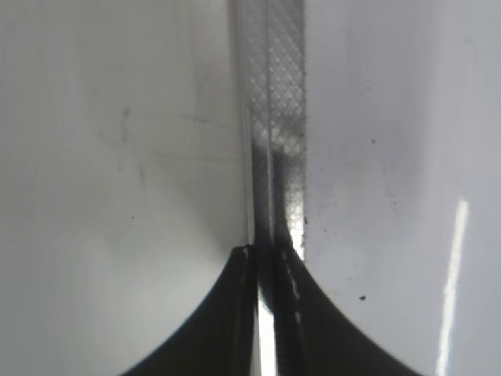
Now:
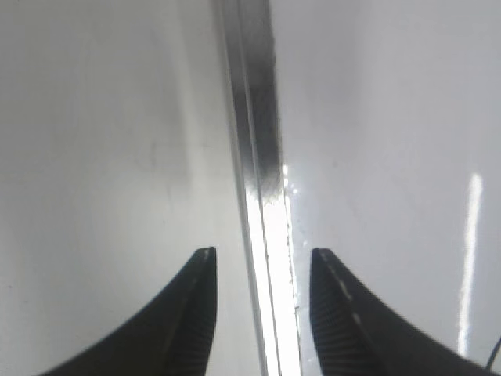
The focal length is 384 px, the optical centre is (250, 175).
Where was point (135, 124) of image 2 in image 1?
[101, 70]
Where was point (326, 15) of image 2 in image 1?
out of view
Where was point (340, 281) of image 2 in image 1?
on the gripper
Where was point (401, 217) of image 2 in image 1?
[455, 222]
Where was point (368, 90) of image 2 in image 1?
[428, 41]
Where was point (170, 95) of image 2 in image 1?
[152, 30]
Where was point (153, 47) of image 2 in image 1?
out of view
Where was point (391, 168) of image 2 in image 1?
[449, 155]
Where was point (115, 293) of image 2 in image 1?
[65, 309]
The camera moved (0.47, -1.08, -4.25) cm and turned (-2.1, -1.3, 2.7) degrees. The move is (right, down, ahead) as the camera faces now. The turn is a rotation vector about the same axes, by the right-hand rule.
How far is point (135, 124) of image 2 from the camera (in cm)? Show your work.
In image 1: (101, 70)
Lens distortion: small
With the camera's turn undone = (101, 70) rotated by (2.1, 1.3, -2.7) degrees = (104, 63)
Shift in y = 63 - 124 = -61 px
Pixels from centre = 63 - 175 = -112 px
Depth = (focal length · move down - pixels from centre · move ahead) / shift = (384 · (-1.08) - (-112) · (-4.25)) / (-61) = (-414.72 - 476) / (-61) = -890.72 / (-61) = 14.6 cm
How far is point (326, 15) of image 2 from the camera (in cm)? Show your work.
In image 1: out of view, so can't triangulate
Depth by eye ≈ 13.5 cm
